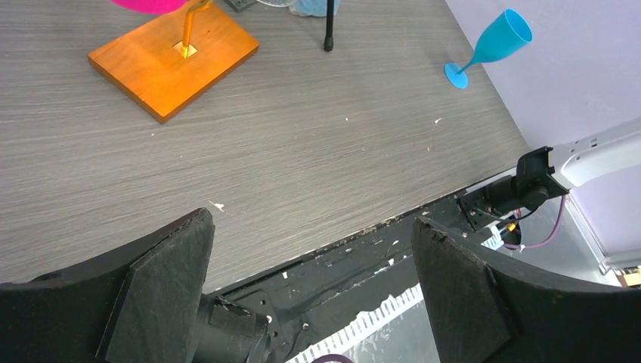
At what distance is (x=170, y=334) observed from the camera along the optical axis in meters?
0.108

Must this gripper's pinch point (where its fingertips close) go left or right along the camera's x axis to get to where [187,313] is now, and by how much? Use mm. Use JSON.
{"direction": "left", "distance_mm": 46}

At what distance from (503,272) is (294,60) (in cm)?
56.4

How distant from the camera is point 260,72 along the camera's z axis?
53.8cm

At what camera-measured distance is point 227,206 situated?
0.435 metres

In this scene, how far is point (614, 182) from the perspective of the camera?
0.740 metres

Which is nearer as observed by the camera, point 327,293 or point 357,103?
point 327,293

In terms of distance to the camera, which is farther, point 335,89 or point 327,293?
point 335,89

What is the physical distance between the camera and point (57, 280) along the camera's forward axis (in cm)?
7.3

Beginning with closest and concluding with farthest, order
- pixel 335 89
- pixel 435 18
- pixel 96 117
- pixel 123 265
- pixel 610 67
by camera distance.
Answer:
1. pixel 123 265
2. pixel 96 117
3. pixel 335 89
4. pixel 610 67
5. pixel 435 18

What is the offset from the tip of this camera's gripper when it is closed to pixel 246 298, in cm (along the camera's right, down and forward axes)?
(-8.8, 12.4, 25.0)

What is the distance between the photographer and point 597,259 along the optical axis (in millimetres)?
768

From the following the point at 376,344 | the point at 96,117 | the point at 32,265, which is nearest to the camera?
the point at 32,265

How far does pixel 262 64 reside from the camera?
1.796 feet

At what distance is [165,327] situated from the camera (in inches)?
4.08

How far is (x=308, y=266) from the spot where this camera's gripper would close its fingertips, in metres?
0.318

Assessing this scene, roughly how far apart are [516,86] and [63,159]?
96.9 cm

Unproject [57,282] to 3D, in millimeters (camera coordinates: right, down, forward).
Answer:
(-57, 22, 70)

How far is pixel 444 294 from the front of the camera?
0.363 feet

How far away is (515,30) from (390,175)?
43.2 cm

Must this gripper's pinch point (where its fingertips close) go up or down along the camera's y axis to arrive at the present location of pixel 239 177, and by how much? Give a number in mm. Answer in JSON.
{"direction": "up", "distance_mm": 25}

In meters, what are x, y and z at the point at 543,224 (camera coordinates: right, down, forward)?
(0.499, 0.094, 0.726)

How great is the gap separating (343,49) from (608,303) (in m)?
0.666

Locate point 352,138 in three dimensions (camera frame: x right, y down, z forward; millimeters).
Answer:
(56, -78, 574)

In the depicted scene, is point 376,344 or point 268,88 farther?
point 268,88

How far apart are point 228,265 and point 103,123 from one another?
0.775ft

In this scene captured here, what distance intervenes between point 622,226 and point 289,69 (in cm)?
83.1
